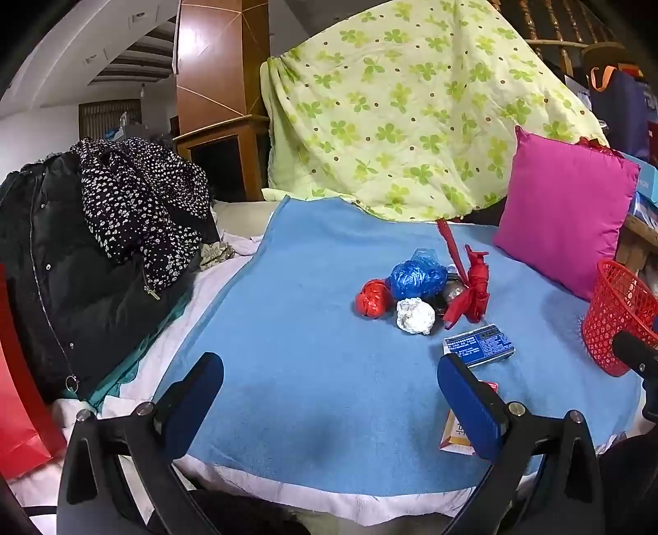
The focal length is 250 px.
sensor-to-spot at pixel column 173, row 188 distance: 67.2 cm
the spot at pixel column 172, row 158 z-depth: 71.8 cm
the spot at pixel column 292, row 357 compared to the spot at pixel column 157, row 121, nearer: the spot at pixel column 292, row 357
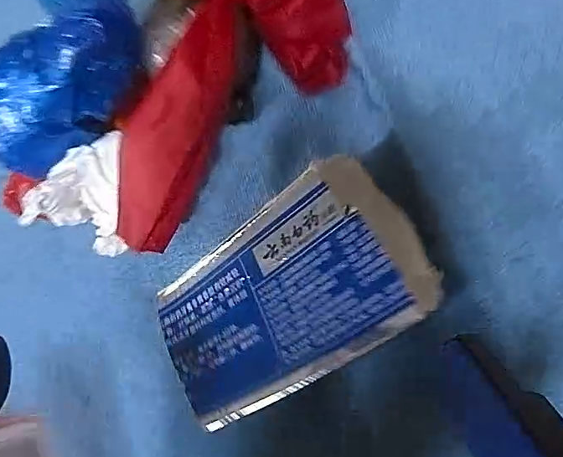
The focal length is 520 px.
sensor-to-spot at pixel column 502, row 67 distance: 17.5 cm
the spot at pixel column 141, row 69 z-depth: 22.7 cm
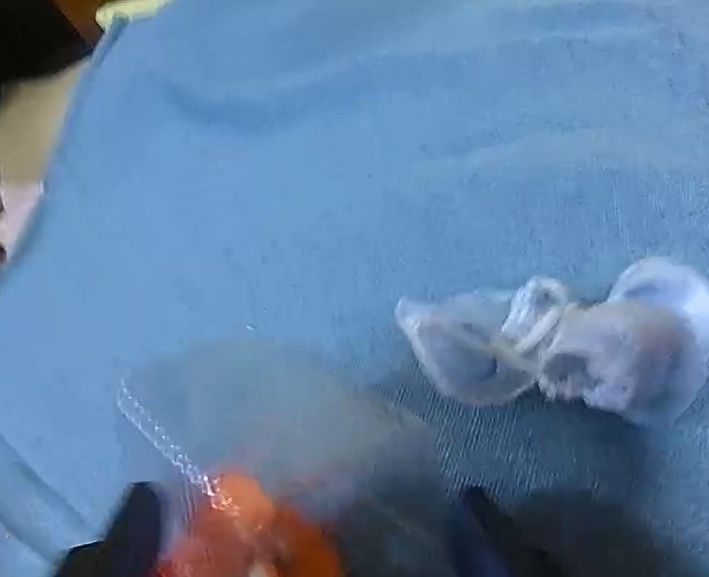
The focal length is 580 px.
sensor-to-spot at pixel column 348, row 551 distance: 13.3 cm
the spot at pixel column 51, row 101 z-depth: 66.2 cm
